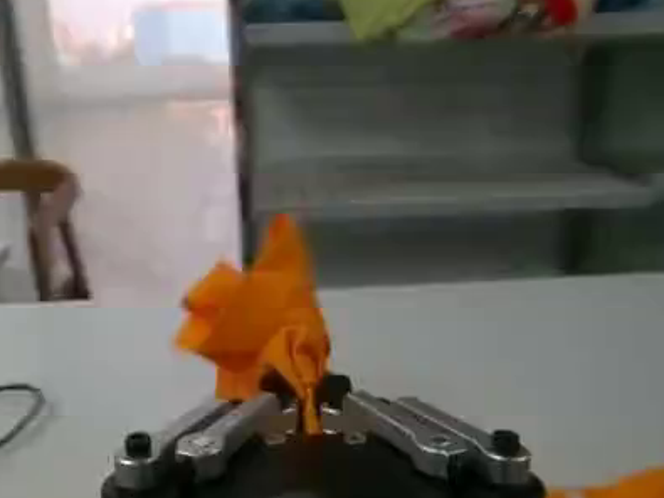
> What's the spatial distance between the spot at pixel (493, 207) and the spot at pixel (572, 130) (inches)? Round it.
21 in
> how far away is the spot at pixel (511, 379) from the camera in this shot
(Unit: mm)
495 mm
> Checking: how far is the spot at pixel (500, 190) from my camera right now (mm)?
1285 mm
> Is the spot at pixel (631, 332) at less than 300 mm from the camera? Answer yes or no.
no
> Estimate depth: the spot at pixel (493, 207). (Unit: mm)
1244 mm
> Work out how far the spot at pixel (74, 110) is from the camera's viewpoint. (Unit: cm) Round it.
161 cm
